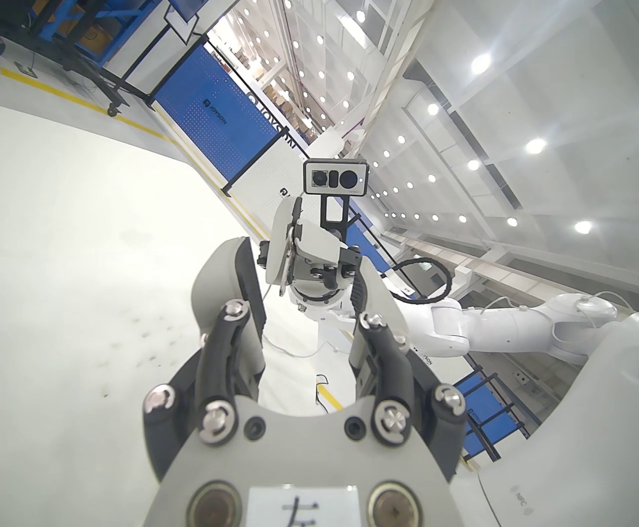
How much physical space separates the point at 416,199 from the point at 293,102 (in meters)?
4.408

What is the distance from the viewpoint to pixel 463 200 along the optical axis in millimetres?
5898

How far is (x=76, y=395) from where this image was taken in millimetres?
156

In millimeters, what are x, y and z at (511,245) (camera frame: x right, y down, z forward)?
(5007, -454, 5700)

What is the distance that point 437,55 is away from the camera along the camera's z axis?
407.8 cm

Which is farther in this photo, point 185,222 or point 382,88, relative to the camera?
point 382,88

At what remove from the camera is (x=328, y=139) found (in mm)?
6193

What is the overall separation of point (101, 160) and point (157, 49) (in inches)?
131.39

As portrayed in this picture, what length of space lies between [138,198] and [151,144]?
250.1cm

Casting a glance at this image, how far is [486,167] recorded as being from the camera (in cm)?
492.9

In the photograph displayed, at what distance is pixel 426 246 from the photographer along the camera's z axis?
6927mm

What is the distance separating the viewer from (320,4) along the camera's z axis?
14.648 feet

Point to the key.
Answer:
(285, 262)

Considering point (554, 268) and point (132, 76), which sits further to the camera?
point (554, 268)

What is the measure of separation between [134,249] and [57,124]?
22.4cm

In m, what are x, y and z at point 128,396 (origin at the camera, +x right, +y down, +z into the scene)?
(-0.148, 0.108, 0.185)

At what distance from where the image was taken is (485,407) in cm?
298.7

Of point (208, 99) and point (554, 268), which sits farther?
point (554, 268)
